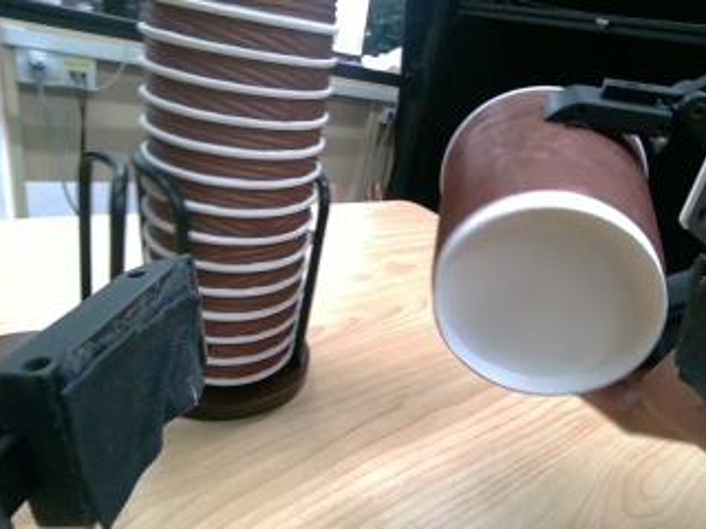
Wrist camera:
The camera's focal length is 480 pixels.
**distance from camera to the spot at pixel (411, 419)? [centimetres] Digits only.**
29.3

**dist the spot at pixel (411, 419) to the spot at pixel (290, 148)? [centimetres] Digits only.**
17.7

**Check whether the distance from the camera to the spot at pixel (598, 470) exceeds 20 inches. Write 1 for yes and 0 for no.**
0

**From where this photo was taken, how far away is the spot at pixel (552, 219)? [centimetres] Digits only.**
12.5

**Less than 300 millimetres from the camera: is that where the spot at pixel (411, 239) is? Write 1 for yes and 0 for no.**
0

